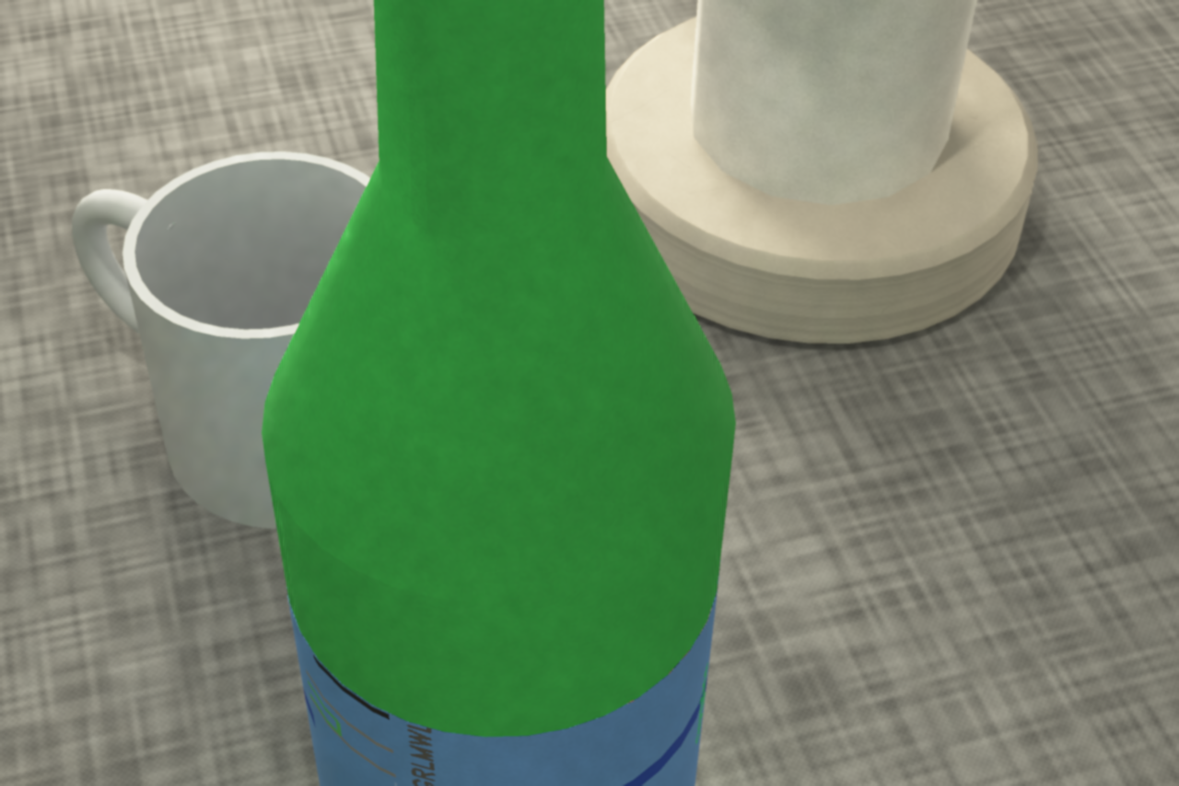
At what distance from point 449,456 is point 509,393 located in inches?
0.52

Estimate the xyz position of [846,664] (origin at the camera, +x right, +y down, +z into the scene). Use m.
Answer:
(0.069, 0.073, 0.484)

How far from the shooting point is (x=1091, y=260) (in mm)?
596

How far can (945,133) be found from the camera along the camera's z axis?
0.573 meters

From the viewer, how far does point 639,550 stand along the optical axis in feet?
0.885

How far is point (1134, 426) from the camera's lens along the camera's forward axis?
21.46 inches

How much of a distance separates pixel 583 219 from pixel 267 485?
0.269m

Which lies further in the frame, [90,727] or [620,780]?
[90,727]

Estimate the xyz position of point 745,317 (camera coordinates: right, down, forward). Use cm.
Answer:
(4.8, -2.3, 56.0)

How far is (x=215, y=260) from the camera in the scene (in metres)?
0.523

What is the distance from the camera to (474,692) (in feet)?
0.928

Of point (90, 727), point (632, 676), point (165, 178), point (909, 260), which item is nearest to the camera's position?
point (632, 676)

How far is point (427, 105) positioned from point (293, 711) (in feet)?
0.900

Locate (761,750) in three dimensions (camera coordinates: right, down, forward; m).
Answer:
(0.044, 0.092, 0.465)

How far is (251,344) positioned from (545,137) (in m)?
0.239

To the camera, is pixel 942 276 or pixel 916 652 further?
pixel 942 276

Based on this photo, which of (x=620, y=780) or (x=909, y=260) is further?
(x=909, y=260)

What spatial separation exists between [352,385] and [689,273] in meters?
0.308

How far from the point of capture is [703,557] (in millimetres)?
288

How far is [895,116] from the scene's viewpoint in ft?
1.767

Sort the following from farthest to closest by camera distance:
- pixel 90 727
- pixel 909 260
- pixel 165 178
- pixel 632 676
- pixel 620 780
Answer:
pixel 165 178 > pixel 909 260 > pixel 90 727 > pixel 620 780 > pixel 632 676

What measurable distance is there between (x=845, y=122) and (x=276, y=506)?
0.296 meters

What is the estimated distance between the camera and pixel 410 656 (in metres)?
0.280
